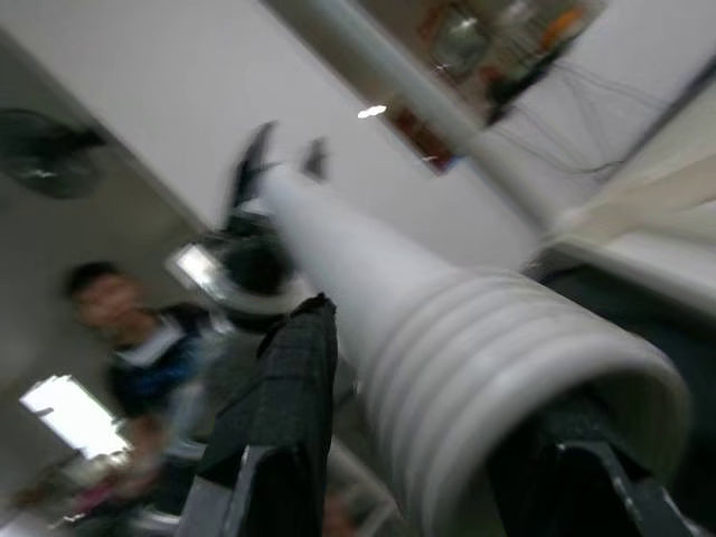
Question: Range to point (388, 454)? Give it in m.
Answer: 0.074 metres

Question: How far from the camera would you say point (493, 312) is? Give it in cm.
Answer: 7.0 centimetres

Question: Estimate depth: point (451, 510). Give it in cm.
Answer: 6.3 centimetres

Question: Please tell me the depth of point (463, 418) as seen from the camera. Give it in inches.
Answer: 2.4 inches

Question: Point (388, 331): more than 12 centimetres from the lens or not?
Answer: no

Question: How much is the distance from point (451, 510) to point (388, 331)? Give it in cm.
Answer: 3.1 centimetres

